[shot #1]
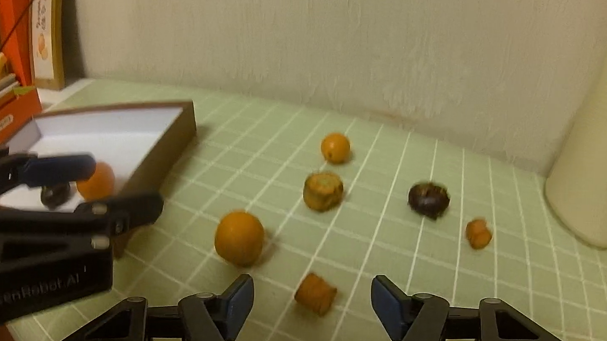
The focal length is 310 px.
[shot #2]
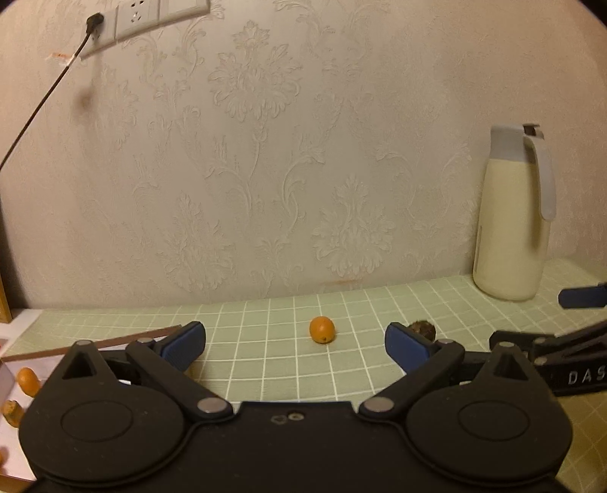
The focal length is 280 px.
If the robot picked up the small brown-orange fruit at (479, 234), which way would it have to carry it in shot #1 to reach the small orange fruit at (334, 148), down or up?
Up
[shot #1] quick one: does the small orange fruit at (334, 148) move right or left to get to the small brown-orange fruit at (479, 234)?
Right
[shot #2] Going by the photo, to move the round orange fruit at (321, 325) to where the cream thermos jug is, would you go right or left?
Right
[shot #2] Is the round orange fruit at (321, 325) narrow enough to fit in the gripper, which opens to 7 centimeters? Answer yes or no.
Yes
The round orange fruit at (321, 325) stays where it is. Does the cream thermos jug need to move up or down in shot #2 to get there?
Down
